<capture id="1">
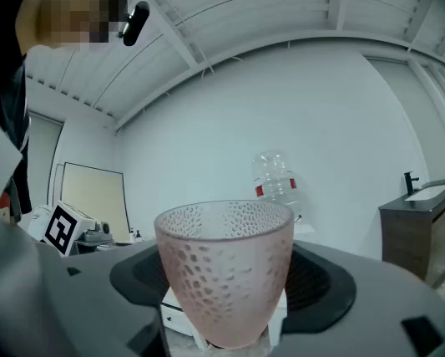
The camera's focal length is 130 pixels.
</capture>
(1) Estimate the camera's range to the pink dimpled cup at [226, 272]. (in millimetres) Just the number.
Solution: 48
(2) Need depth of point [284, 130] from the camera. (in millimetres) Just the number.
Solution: 929
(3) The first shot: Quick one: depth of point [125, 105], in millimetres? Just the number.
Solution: 1622
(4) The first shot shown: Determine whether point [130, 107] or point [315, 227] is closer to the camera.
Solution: point [315, 227]
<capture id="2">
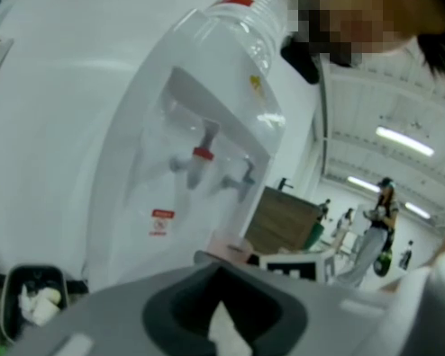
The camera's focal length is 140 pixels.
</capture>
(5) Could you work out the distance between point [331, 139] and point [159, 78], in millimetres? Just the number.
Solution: 4148
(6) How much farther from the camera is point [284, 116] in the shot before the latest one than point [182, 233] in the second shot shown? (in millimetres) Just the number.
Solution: 733
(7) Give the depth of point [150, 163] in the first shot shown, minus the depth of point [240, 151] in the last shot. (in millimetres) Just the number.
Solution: 1209
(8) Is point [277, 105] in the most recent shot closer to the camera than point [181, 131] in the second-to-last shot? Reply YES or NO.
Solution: YES
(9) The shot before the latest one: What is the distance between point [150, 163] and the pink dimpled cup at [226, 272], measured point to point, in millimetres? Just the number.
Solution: 1710
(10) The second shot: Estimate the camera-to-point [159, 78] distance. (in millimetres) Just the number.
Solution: 109
